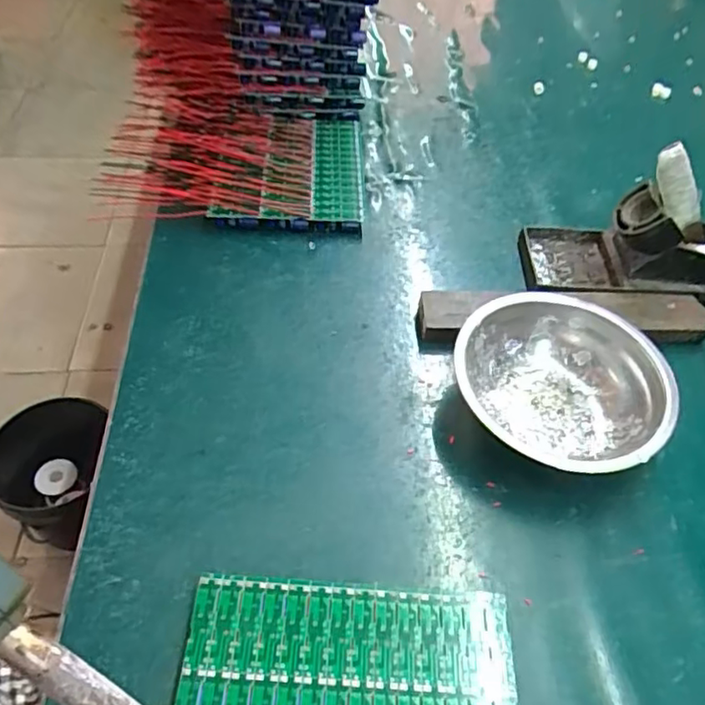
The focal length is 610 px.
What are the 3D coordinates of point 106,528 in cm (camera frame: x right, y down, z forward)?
(-13.1, 9.3, 32.3)

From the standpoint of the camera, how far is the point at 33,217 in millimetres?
1527

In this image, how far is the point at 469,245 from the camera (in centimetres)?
48.5

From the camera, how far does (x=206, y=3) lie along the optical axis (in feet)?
1.690

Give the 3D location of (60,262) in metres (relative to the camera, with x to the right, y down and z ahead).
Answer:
(-0.651, -0.200, 1.355)

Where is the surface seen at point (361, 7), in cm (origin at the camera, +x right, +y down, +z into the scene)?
(0.7, -29.1, 51.3)

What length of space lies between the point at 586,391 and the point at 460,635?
0.187 m

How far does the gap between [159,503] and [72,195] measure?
1377mm

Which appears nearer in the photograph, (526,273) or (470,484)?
(470,484)

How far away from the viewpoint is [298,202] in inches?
18.85

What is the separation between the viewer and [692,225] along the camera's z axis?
1.498 ft

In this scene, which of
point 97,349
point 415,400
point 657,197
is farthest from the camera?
point 97,349

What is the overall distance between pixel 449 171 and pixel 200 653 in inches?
17.23

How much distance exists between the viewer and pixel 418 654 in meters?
0.282

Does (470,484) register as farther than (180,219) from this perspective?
No

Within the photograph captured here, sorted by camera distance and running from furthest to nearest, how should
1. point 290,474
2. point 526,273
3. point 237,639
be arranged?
1. point 526,273
2. point 290,474
3. point 237,639

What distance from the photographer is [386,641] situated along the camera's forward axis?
0.936 ft

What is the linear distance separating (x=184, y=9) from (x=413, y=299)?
0.333 metres

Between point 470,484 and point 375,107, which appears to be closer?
point 470,484

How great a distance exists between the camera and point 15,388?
1.174m

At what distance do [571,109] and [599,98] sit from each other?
0.036 meters

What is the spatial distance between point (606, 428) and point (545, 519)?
7.7cm

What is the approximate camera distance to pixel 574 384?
40.3cm
